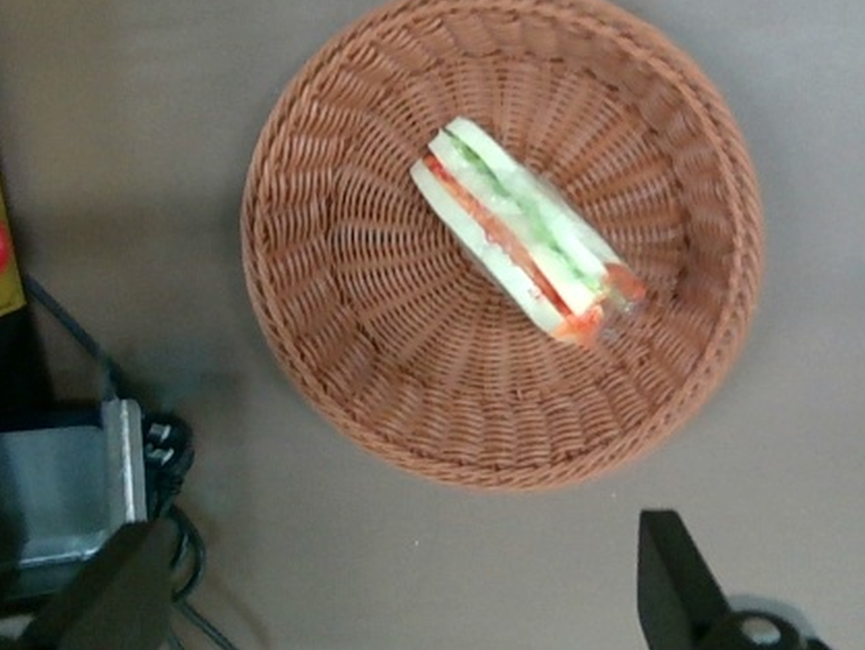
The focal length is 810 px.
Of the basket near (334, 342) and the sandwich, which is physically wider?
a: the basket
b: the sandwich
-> a
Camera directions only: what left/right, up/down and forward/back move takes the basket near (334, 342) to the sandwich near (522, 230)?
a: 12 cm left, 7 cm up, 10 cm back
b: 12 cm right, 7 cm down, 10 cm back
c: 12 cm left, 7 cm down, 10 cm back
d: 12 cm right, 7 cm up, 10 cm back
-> d
